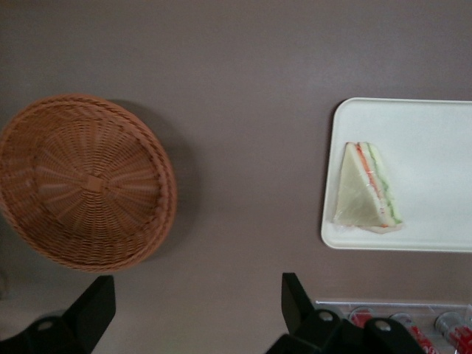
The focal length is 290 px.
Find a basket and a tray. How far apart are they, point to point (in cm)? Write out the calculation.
Basket: at (85, 181), depth ≈ 48.9 cm
Tray: at (435, 140), depth ≈ 47.4 cm
Gap across the image ≈ 59.5 cm
Depth gap = 48.9 − 47.4 = 1.5 cm
Straight-line distance = √(gap across the image² + depth gap²) = √(59.5² + 1.5²) = 59.5 cm
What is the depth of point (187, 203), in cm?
50.9
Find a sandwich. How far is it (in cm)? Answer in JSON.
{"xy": [366, 190], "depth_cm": 44.3}
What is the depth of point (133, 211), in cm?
50.0
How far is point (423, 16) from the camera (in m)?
0.428
